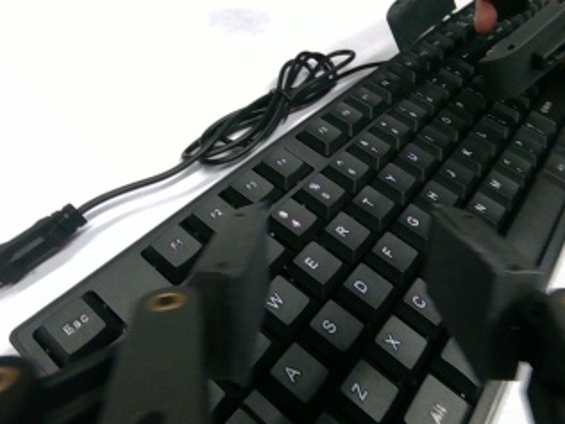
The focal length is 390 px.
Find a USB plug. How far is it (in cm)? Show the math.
Location: (9, 260)
Edges: (10, 242), (28, 270)
Size in pixels = √((28 − 10)² + (270 − 242)²) = 33 px
True size ≈ 1.2 cm
Distance = focal length × true size ÷ size in pixels = 390 × 1.2 ÷ 33 = 14.2 cm
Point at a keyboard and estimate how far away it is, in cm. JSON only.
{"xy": [410, 145], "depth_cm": 18.5}
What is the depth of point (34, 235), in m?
0.144
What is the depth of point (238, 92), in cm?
23.2
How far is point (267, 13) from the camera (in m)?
0.298
